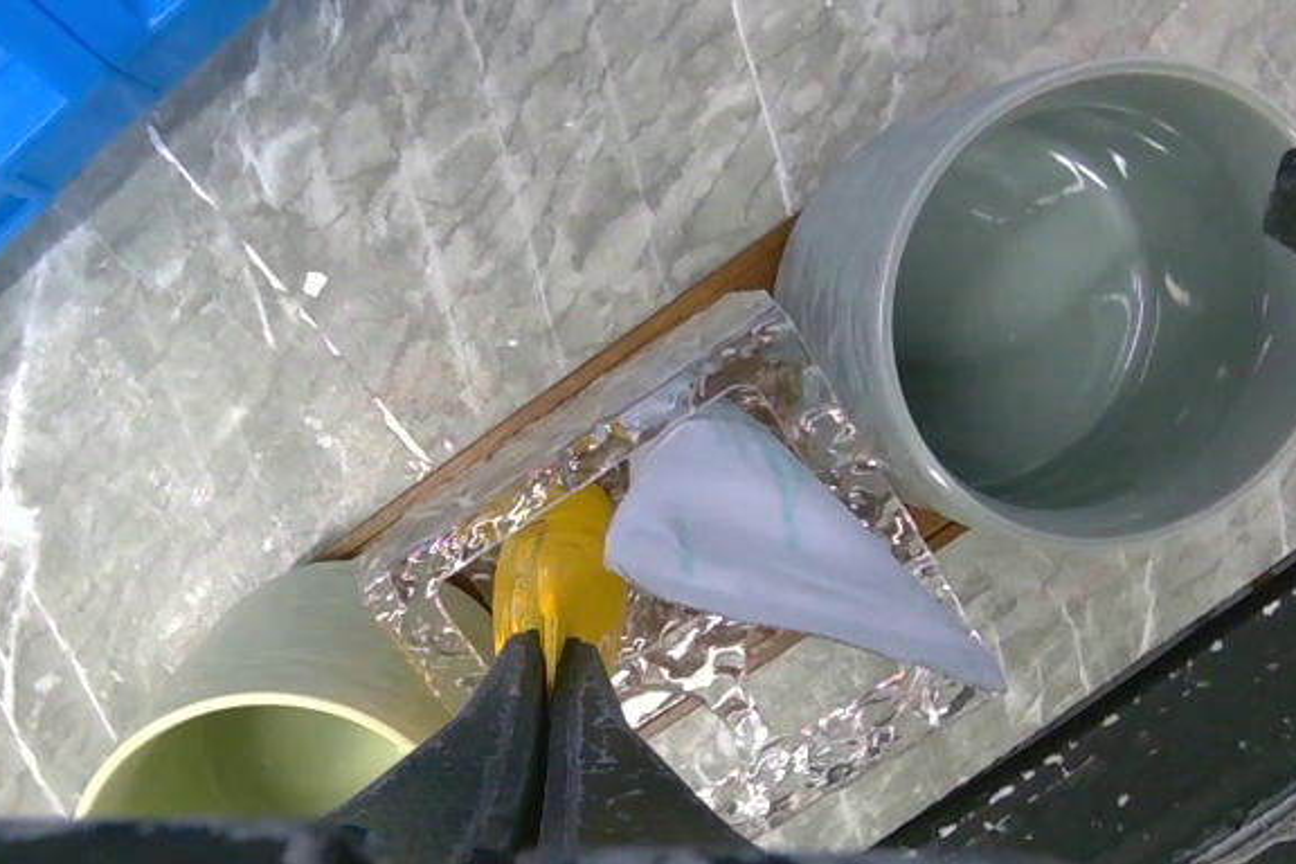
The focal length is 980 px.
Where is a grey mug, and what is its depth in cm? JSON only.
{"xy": [1090, 354], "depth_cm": 25.0}
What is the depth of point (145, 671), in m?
0.314
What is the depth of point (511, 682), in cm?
12.0
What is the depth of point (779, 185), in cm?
28.1
